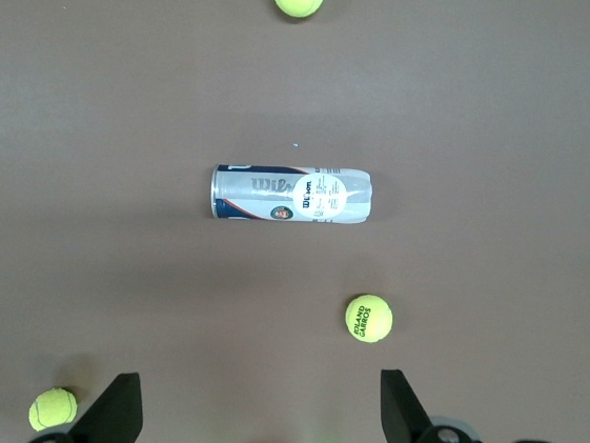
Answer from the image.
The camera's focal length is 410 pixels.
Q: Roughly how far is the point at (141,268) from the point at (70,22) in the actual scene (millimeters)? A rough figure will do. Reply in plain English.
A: The distance from the point at (141,268) to the point at (70,22) is 360 mm.
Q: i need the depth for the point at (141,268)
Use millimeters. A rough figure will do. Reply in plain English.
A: The picture puts the point at (141,268) at a depth of 620 mm.
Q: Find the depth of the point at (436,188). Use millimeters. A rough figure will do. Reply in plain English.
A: The camera is separated from the point at (436,188) by 600 mm.
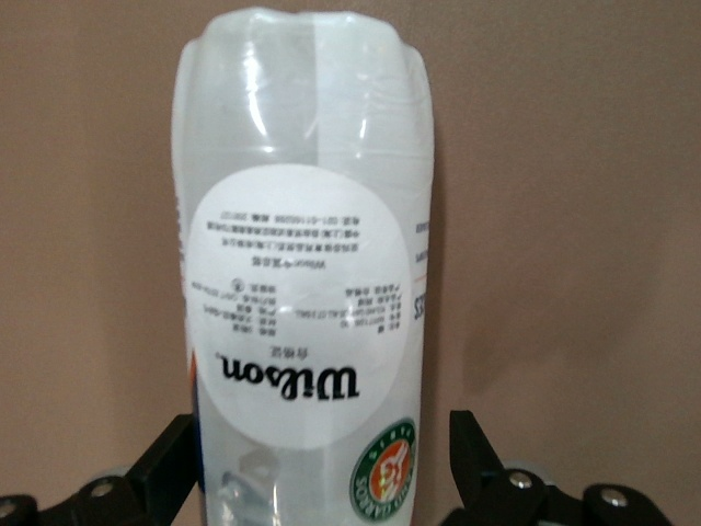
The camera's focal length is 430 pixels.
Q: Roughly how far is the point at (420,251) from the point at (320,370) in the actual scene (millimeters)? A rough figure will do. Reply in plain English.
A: The distance from the point at (420,251) to the point at (320,370) is 44 mm.
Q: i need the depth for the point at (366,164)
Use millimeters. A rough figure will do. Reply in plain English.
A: The picture puts the point at (366,164) at a depth of 109 mm.
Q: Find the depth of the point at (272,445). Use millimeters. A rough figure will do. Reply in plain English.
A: The camera is separated from the point at (272,445) by 114 mm.
